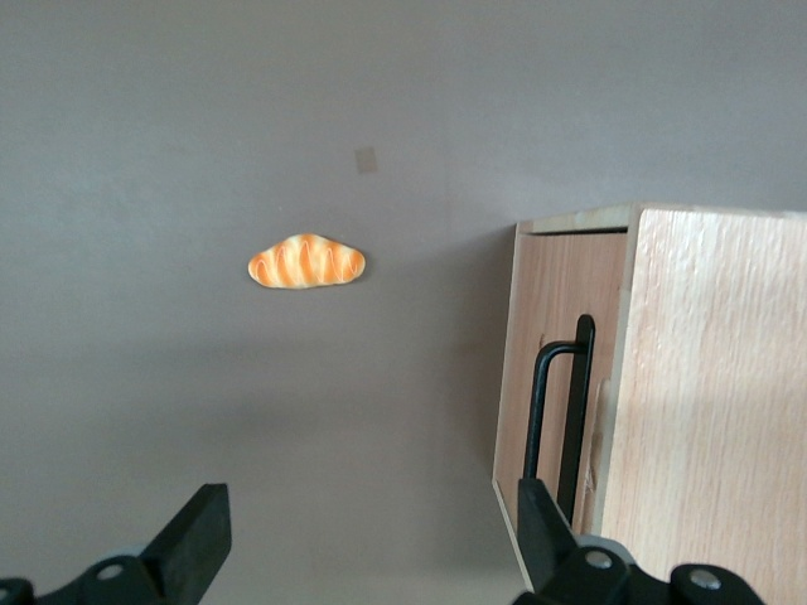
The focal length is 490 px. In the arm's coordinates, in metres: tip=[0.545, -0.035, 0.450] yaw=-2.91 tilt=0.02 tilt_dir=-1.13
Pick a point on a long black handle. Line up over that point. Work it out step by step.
Long black handle: pixel (581, 347)
Spot straight below the gripper: (397, 300)
Gap right in the picture ~ 0.133 m
Gap up in the picture ~ -0.002 m
Picture right, in the arm's axes = (cos(yaw), sin(yaw)) = (cos(-2.91), sin(-2.91)) = (-0.973, -0.230)
Picture up, in the arm's axes = (-sin(yaw), cos(yaw)) = (0.230, -0.973)
Move = gap right * picture right + gap up * picture up = 0.133 * (-0.973, -0.230) + (-0.002) * (0.230, -0.973) = (-0.130, -0.029) m
Goal = tip + move = (0.545, -0.035) + (-0.130, -0.029) = (0.415, -0.064) m
Length of the move = sqrt((-0.130)**2 + (-0.029)**2) = 0.133 m
Lined up before the move (within 0.02 m)? 0.133 >= 0.02, so no
